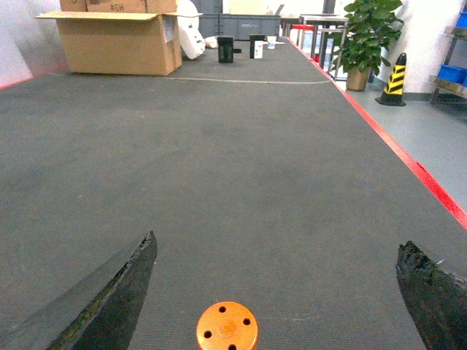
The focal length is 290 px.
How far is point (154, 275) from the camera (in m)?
0.351
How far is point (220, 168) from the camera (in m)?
0.596
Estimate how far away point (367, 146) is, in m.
0.716
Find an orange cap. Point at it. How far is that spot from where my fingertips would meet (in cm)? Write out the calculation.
Where the fingertips would meet: pixel (262, 246), depth ~ 10.1 cm
Orange cap: pixel (227, 329), depth ~ 21.9 cm
Forward = object depth - fingertip depth = 21.9 - 10.1 = 11.8 cm
Right of the fingertips ~ -1.6 cm
Down from the fingertips ~ 9.0 cm
Distance = sqrt(forward**2 + right**2 + down**2) = sqrt(11.8**2 + (-1.6)**2 + 9.0**2) = 14.9 cm
